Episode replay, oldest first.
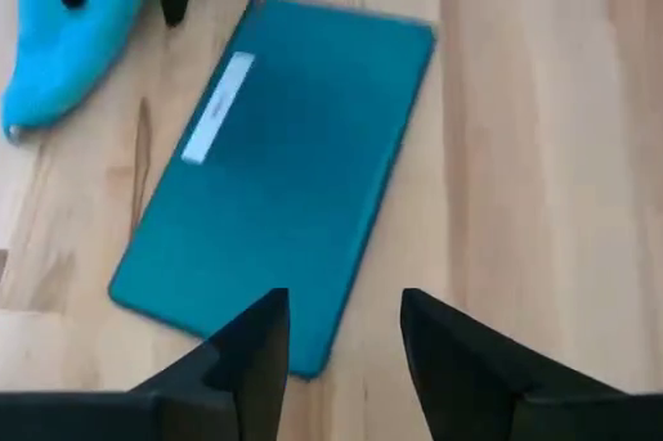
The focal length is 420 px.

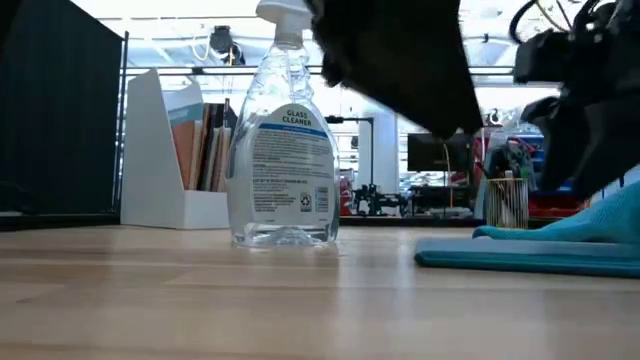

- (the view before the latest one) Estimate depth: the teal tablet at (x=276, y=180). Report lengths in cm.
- ~21 cm
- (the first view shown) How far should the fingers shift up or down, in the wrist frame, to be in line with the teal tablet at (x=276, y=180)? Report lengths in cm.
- up by 1 cm
